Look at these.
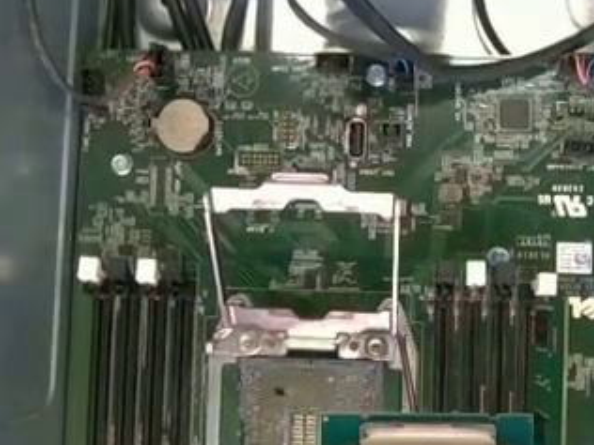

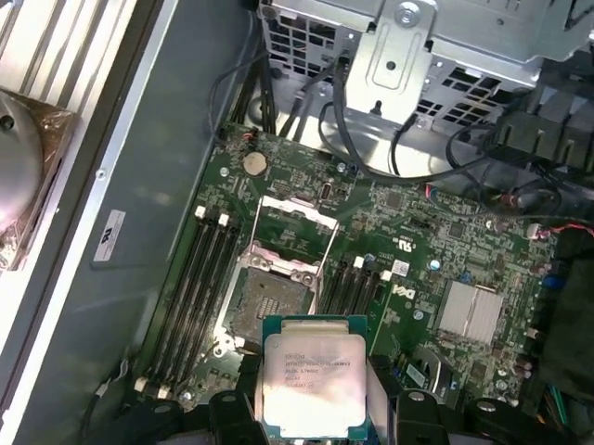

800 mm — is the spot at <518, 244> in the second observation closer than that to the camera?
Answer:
yes
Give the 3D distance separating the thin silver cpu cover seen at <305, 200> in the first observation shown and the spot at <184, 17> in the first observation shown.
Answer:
I'd say 90 mm.
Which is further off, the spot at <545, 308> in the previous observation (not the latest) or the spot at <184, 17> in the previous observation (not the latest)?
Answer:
Probably the spot at <184, 17> in the previous observation (not the latest).
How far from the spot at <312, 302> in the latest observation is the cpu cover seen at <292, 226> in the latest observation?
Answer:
I get 66 mm.
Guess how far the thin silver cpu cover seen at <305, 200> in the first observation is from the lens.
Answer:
About 276 mm.
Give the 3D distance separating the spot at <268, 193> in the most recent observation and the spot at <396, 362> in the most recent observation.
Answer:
That's roughly 178 mm.
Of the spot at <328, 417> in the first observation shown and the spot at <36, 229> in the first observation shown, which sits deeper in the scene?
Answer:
The more distant is the spot at <36, 229> in the first observation shown.
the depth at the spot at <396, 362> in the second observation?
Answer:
Depth: 304 mm.
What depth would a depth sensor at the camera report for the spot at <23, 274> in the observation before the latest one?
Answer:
About 259 mm.
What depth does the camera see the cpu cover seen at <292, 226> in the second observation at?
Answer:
That's 315 mm.
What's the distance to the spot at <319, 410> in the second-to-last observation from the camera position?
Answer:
I'd estimate 268 mm.
